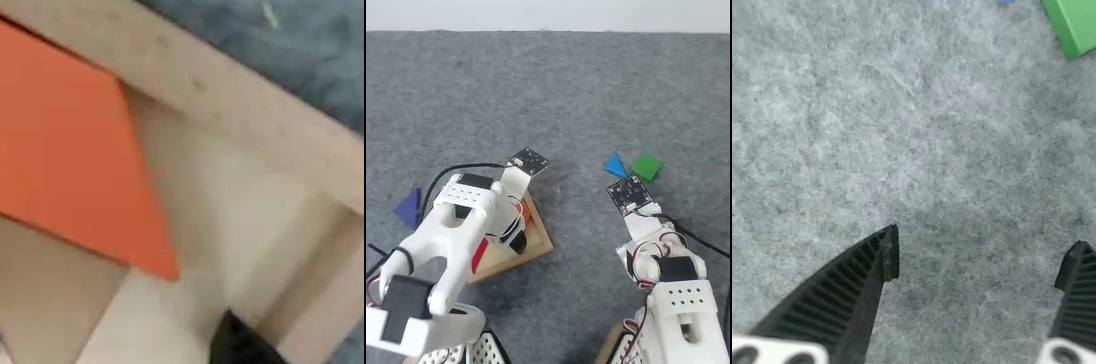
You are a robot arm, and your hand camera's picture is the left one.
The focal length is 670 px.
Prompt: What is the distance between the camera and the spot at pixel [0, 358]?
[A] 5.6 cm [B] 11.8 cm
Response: B

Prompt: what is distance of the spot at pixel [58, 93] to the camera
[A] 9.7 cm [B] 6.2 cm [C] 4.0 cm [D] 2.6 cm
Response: A

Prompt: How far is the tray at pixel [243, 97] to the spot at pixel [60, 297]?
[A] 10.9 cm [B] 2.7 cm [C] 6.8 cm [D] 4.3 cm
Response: D

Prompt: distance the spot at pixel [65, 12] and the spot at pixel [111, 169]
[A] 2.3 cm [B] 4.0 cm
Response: A

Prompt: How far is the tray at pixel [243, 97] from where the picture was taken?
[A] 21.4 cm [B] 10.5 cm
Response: B

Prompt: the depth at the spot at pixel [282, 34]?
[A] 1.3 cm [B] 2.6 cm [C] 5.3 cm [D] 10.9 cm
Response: D

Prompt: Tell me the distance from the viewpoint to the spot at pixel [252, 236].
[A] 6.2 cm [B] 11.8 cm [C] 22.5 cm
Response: B

